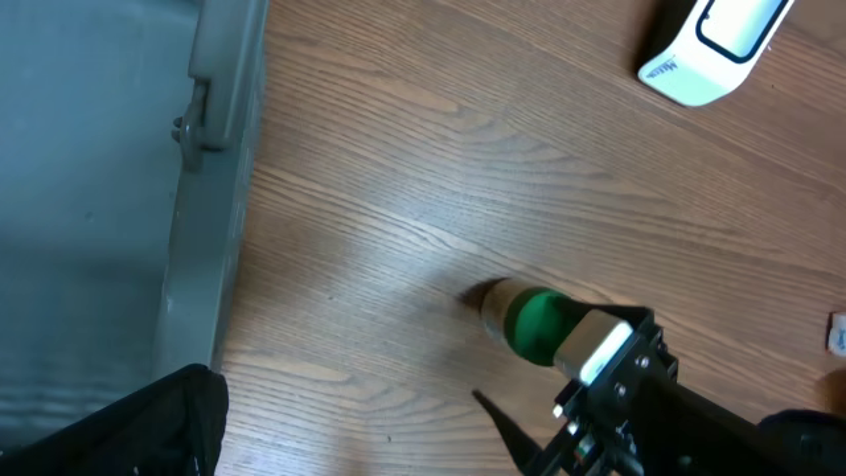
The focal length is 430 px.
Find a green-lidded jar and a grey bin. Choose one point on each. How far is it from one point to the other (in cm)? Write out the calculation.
Green-lidded jar: pixel (533, 316), depth: about 35.9 cm
Grey bin: pixel (124, 200), depth: about 35.9 cm
Gap across the image: about 35.7 cm
Depth gap = 35.9 - 35.9 = 0.0 cm
Distance = sqrt(gap across the image^2 + depth gap^2) = sqrt(35.7^2 + 0.0^2) = 35.7 cm
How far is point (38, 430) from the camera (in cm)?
35.2
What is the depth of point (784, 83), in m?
0.509
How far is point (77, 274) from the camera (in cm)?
35.4
